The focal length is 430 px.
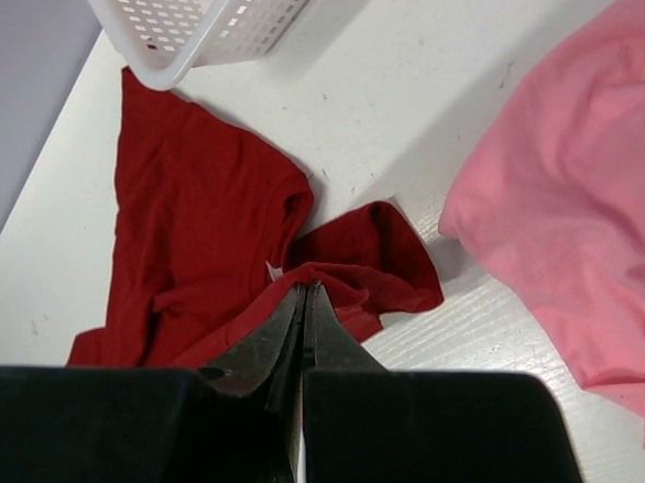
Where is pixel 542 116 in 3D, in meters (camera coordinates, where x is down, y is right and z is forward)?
(-0.073, 0.127, 0.248)

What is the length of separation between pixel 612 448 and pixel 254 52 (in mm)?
381

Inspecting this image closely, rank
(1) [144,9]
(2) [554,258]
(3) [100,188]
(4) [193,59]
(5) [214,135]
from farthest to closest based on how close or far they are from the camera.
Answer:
(3) [100,188], (5) [214,135], (1) [144,9], (4) [193,59], (2) [554,258]

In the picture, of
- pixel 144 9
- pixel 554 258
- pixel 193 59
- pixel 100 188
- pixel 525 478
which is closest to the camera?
pixel 525 478

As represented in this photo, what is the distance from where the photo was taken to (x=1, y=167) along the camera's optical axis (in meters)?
0.60

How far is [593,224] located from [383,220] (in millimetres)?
141

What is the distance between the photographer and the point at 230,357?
0.08m

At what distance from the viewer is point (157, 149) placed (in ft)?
1.50

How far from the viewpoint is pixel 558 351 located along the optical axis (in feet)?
0.90

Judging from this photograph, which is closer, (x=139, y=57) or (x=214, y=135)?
(x=139, y=57)

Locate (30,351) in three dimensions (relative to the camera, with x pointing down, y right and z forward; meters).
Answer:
(0.181, -0.480, 0.705)

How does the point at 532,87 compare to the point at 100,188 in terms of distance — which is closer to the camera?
the point at 532,87

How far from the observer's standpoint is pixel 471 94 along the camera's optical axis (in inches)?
11.34

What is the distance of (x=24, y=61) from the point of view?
1.612 feet

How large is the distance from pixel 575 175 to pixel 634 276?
6.1cm

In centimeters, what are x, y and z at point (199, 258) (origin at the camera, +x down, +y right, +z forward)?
(1.7, -12.6, 44.4)

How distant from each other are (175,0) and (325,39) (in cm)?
13.3

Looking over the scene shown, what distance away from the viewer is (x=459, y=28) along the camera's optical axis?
0.942ft

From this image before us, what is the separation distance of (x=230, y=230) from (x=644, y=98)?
12.89 inches

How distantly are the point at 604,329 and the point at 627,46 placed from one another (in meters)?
0.16

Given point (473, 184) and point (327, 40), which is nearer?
point (473, 184)

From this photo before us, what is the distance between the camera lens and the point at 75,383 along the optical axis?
3.3cm

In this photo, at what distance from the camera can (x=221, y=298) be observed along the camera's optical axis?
1.422 feet
